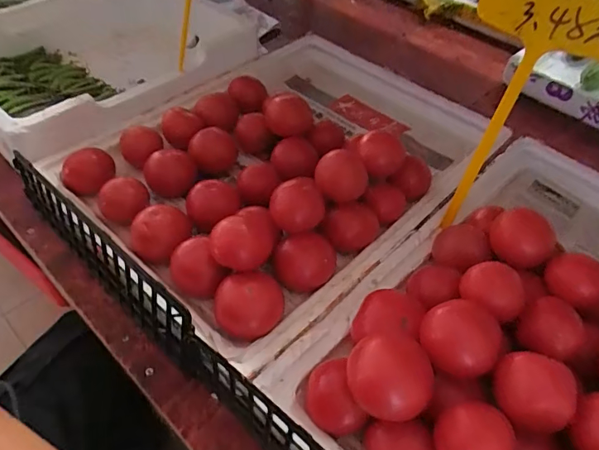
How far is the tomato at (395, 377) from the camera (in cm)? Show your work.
Edges: (390, 333), (390, 421)
Physical span ≈ 8.2 cm
Apparent span = 421 − 333 = 88 px
Focal length ≈ 470 px
Distance from the camera = focal length × physical span / apparent span = 470 × 8.2 / 88 = 43.8 cm
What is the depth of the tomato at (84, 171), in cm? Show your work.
Edges: (60, 171), (116, 171)
Physical span ≈ 7.6 cm
Apparent span = 116 − 60 = 56 px
Distance from the camera = focal length × physical span / apparent span = 470 × 7.6 / 56 = 63.8 cm
